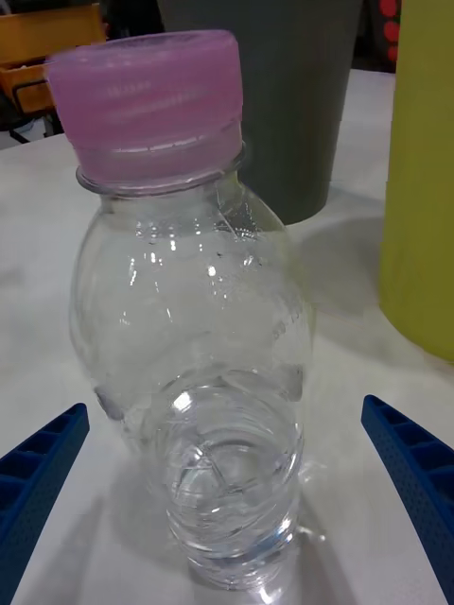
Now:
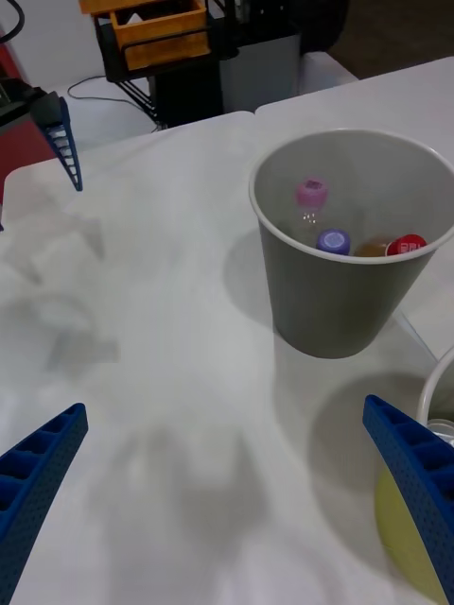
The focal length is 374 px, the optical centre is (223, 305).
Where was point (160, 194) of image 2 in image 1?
[64, 166]
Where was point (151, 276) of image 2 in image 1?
[61, 215]
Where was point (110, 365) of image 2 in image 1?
[13, 287]
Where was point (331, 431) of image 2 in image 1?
[307, 273]
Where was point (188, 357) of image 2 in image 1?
[116, 259]
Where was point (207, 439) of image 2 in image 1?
[155, 315]
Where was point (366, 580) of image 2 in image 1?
[415, 385]
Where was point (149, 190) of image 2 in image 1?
[52, 166]
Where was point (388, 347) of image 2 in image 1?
[339, 206]
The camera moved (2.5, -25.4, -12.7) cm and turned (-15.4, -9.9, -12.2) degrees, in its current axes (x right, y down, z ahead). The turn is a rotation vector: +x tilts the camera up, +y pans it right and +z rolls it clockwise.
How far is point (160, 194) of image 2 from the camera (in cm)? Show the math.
In image 1: (64, 166)
Lens distortion: small
Without the rotation = (64, 166) rotated by (15.4, 9.9, 12.2) degrees = (164, 19)
Shift in y = 19 - 194 = -175 px
Pixels from centre = 19 - 305 = -286 px
Depth = (focal length * move down - pixels from centre * move ahead) / shift = (374 * (-25.4) - (-286) * (-12.7)) / (-175) = (-9499.6 - 3632.2) / (-175) = -13131.8 / (-175) = 75.0 cm
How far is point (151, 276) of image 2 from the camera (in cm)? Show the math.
In image 1: (61, 215)
Lens distortion: small
Without the rotation = (61, 215) rotated by (15.4, 9.9, 12.2) degrees = (153, 79)
Shift in y = 79 - 276 = -197 px
Pixels from centre = 79 - 305 = -226 px
Depth = (focal length * move down - pixels from centre * move ahead) / shift = (374 * (-25.4) - (-226) * (-12.7)) / (-197) = (-9499.6 - 2870.2) / (-197) = -12369.8 / (-197) = 62.8 cm
